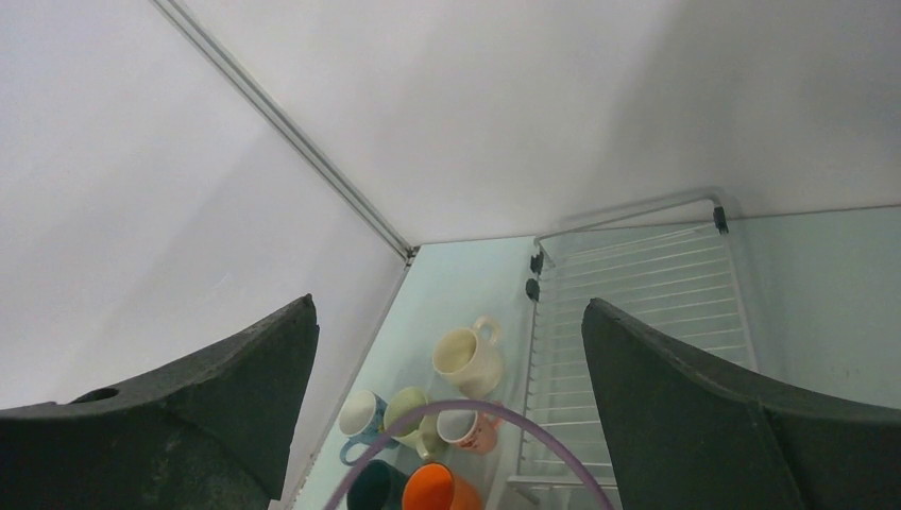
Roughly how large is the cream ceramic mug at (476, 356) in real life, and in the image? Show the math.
Physical size ≈ 11.6 cm
Opposite edges: (452, 332), (500, 380)
Size in pixels = √((500 - 452)² + (380 - 332)²) = 68 px
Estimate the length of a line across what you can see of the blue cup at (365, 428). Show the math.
Physical size ≈ 7.7 cm
Opposite edges: (339, 426), (383, 431)
Size in pixels = √((383 - 339)² + (431 - 426)²) = 44 px
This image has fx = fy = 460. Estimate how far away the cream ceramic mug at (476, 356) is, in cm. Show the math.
Depth = focal length · physical size / size in pixels = 460 · 11.6 / 68 = 78.5 cm
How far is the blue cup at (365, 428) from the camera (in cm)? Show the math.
Depth = focal length · physical size / size in pixels = 460 · 7.7 / 44 = 80.5 cm
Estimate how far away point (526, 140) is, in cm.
77.3
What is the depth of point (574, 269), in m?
0.857
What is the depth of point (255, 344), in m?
0.102
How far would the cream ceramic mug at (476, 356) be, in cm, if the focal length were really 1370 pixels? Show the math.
Depth = focal length · physical size / size in pixels = 1370 · 11.6 / 68 = 233.7 cm
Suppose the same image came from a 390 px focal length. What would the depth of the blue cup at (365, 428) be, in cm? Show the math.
Depth = focal length · physical size / size in pixels = 390 · 7.7 / 44 = 68.2 cm
